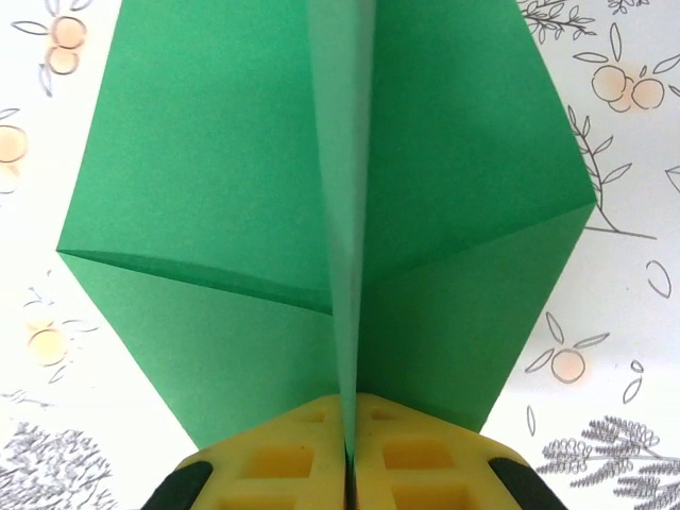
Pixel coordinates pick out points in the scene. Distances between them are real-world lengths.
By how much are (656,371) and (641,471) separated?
0.094 feet

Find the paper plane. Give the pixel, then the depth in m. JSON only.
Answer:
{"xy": [213, 181], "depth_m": 0.076}

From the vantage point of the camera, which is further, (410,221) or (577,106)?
(577,106)

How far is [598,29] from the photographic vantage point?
0.357 feet

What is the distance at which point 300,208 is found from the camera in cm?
7.6

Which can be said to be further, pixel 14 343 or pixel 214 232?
pixel 14 343

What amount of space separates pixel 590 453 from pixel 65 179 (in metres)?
0.170

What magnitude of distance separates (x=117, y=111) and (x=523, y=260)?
8.1 cm

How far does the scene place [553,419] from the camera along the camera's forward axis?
116mm

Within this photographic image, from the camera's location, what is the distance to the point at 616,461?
0.379 ft

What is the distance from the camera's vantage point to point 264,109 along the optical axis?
0.075m

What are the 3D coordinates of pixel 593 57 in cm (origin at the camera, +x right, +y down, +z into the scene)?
(6.7, -5.3, 10.9)

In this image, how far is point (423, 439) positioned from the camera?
0.229ft

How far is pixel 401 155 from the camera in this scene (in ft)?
0.259

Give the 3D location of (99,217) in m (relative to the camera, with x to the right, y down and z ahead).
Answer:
(-0.045, -0.007, 0.076)

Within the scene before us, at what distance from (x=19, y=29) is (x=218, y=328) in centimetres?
11.1

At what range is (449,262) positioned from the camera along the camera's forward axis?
0.081m
